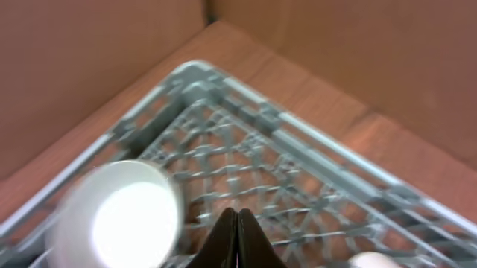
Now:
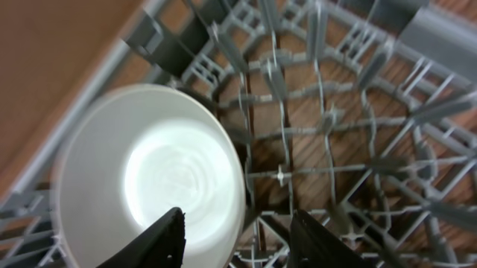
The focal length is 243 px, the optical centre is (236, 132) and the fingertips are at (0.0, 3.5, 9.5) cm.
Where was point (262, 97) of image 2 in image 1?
[197, 173]
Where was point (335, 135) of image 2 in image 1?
[241, 197]
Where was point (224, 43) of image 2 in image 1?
[170, 138]
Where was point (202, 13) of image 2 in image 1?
[156, 120]
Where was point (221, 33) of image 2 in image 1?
[168, 132]
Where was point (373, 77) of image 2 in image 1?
[260, 162]
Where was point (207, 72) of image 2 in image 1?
[155, 157]
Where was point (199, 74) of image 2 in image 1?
[148, 158]
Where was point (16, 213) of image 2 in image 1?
out of view
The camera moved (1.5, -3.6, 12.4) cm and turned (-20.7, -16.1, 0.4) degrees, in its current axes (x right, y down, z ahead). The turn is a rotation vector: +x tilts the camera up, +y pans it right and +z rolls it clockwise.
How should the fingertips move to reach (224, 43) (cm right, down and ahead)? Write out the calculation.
In image 1: (170, 138)
Lens distortion: small, but the shift is too small to rely on once the turn is undone
Depth ~ 20.2 cm
Right of the camera = (x - centre x) * depth / focal length = (224 - 236) * 20.2 / 243 = -1.0 cm
Down from the camera = (y - centre y) * depth / focal length = (43 - 132) * 20.2 / 243 = -7.4 cm
Offset = (right, down, depth) - fingertips = (-1.0, -7.4, 20.2) - (0.0, 3.5, 9.5) = (-1.0, -10.9, 10.7) cm
Between the fingers? no
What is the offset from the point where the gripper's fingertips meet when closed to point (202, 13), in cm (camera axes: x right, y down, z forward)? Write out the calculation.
In image 1: (156, 120)
Lens distortion: small, but the shift is too small to rely on once the turn is undone
Depth ~ 23.7 cm
Right of the camera ~ -3.4 cm
Down from the camera ~ -11.8 cm
Offset = (right, down, depth) - fingertips = (-3.4, -11.8, 23.7) - (0.0, 3.5, 9.5) = (-3.4, -15.3, 14.2) cm
Between the fingers? no
